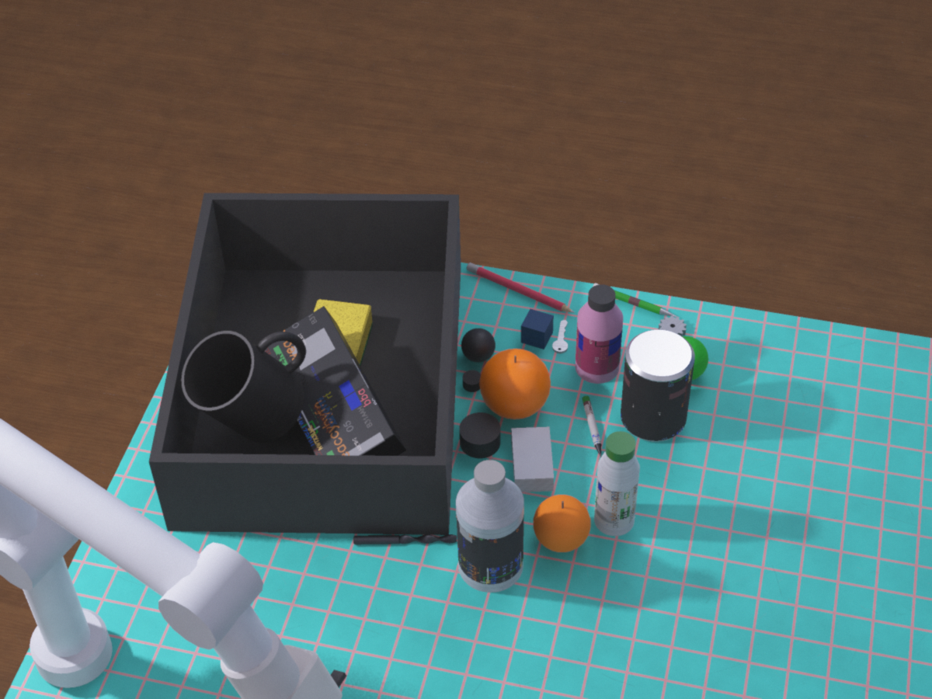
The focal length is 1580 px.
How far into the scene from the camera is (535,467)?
5.593ft

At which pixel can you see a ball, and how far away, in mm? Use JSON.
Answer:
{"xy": [478, 345], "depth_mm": 1809}

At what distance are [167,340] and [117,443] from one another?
23.3 cm

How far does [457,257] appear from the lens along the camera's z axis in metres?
1.84

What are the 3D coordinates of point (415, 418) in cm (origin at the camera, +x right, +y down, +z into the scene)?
(-5.7, 7.7, 178.0)

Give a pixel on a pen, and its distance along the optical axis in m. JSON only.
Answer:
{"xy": [518, 287], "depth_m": 1.904}

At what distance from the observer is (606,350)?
5.815 ft

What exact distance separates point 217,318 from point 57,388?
2.952ft

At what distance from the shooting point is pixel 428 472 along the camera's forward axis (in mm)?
1596

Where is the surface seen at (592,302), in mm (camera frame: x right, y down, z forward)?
(139, -51, 1734)

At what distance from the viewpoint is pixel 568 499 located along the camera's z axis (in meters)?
1.64

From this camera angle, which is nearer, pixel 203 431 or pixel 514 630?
pixel 514 630

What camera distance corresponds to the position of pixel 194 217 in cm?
296.8

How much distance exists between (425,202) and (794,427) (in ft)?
1.62

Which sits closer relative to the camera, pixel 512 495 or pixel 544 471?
pixel 512 495

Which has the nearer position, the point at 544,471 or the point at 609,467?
the point at 609,467

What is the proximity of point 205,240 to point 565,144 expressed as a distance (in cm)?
138.9

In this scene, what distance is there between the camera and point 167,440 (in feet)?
5.35

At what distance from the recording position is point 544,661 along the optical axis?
5.157 ft
